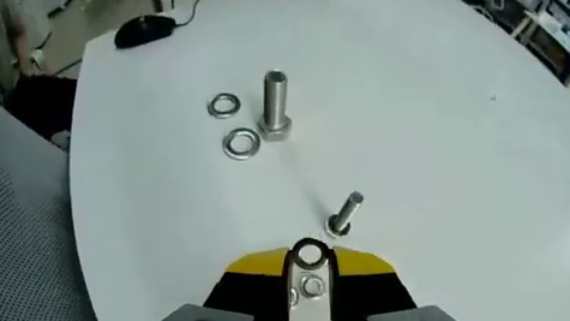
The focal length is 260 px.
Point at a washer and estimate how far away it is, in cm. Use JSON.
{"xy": [238, 154], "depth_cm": 22.7}
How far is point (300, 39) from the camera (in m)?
0.368
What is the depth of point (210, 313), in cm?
5.4
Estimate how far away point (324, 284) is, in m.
0.166
